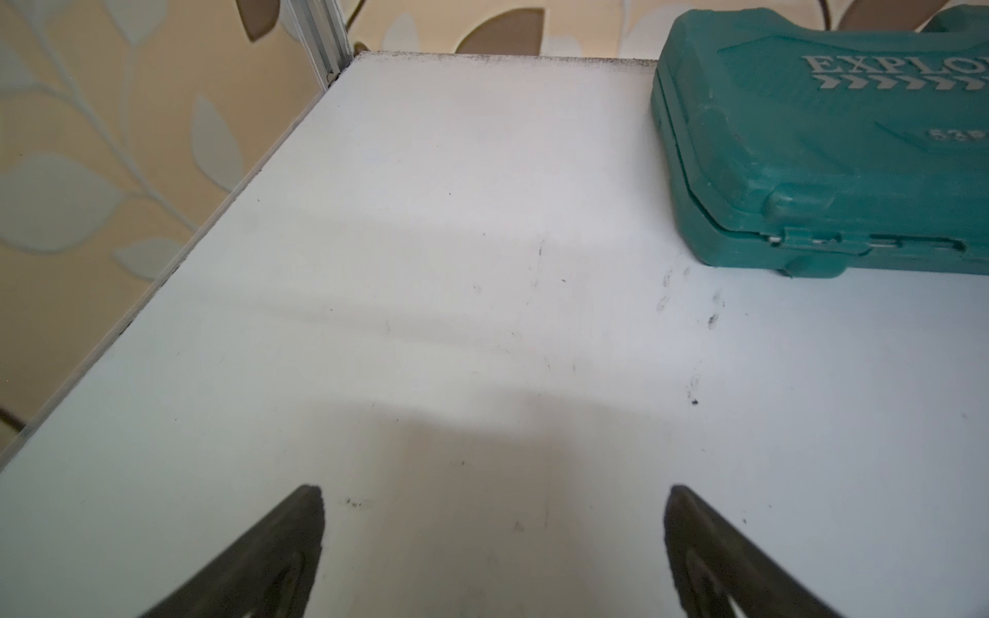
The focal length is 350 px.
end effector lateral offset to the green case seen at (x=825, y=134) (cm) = right: 15
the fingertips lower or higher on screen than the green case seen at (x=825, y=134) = lower
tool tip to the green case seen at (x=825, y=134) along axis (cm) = 11
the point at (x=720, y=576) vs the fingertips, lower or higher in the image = lower
